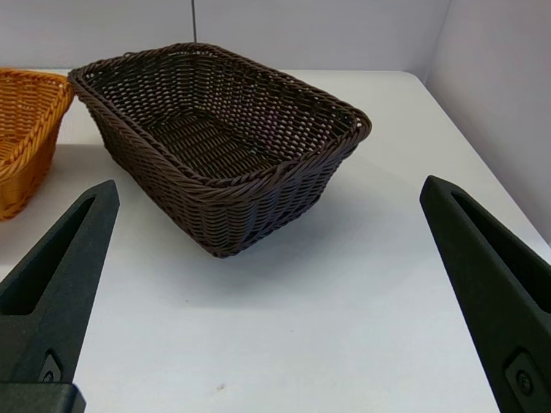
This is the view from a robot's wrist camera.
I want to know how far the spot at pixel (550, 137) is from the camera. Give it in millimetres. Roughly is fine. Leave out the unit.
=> 454
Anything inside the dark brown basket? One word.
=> No
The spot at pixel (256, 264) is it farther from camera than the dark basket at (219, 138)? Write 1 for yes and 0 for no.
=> 0
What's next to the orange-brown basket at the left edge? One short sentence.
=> A dark brown basket is right next to it.
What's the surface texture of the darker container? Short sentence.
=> It has a woven, wicker-like texture.
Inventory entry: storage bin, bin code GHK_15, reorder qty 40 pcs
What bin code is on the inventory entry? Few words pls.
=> GHK_15
